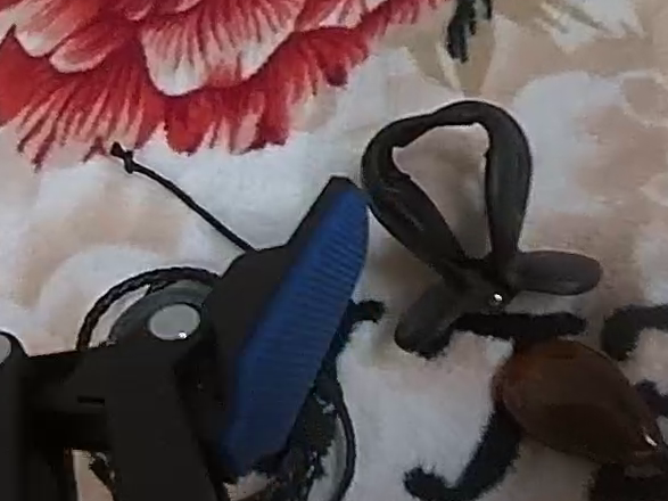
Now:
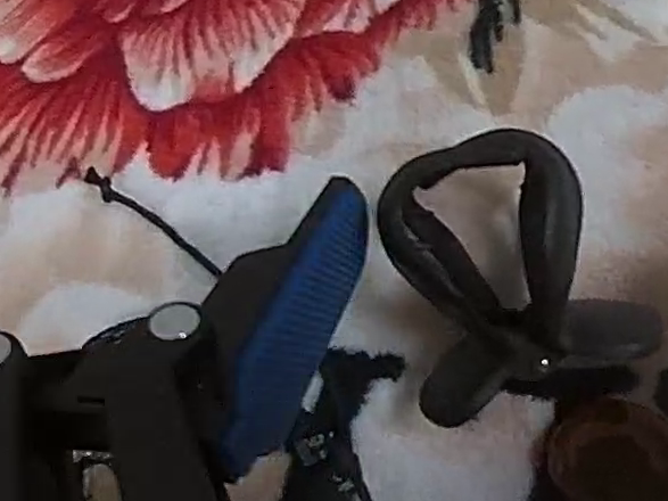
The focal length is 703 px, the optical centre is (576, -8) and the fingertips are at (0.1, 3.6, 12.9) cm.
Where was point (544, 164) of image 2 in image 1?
[496, 126]
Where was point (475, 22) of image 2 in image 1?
[452, 17]
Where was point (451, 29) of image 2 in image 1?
[431, 23]
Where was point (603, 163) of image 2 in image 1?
[560, 138]
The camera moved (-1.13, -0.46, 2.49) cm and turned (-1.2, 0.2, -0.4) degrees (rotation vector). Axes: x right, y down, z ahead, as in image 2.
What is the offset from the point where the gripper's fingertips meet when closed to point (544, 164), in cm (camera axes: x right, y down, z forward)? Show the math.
In image 1: (496, 126)
Lens distortion: small
Corrected for the turn = (496, 126) rotated by (1.2, -0.2, 0.4) degrees = (493, 110)
Shift in y = 110 − 164 = -54 px
Pixels from centre = 110 − (-8) = 118 px
Depth = (focal length × move down − pixels from centre × move ahead) ÷ shift = (703 × (-0.46) − 118 × 2.49) ÷ (-54) = (-323.38 − 293.82) ÷ (-54) = -617.2 ÷ (-54) = 11.4 cm
Right of the camera = (x − centre x) × depth ÷ focal length = (544 − 576) × 11.4 ÷ 703 = -0.5 cm
Down from the camera = (y − centre y) × depth ÷ focal length = (164 − (-8)) × 11.4 ÷ 703 = 2.8 cm
Offset = (right, down, depth) − fingertips = (-0.5, 2.8, 11.4) − (0.1, 3.6, 12.9) = (-0.6, -0.8, -1.5) cm
Is that point where the fingertips would close? maybe
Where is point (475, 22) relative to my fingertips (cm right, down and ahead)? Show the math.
In image 1: (452, 17)
Lens distortion: small
Corrected for the turn = (452, 17) rotated by (1.2, -0.2, 0.4) degrees = (449, 1)
Shift in x = 449 − 475 = -26 px
Pixels from centre = 449 − 576 = -127 px
Depth = (focal length × move right − pixels from centre × move ahead) ÷ shift = (703 × (-1.13) − (-127) × 2.49) ÷ (-26) = (-794.39 − (-316.23)) ÷ (-26) = -478.16 ÷ (-26) = 18.4 cm
Right of the camera = (x − centre x) × depth ÷ focal length = (475 − 576) × 18.4 ÷ 703 = -2.6 cm
Down from the camera = (y − centre y) × depth ÷ focal length = (22 − (-8)) × 18.4 ÷ 703 = 0.8 cm
Offset = (right, down, depth) − fingertips = (-2.6, 0.8, 18.4) − (0.1, 3.6, 12.9) = (-2.7, -2.8, 5.5) cm
Is that point where the fingertips would close? no
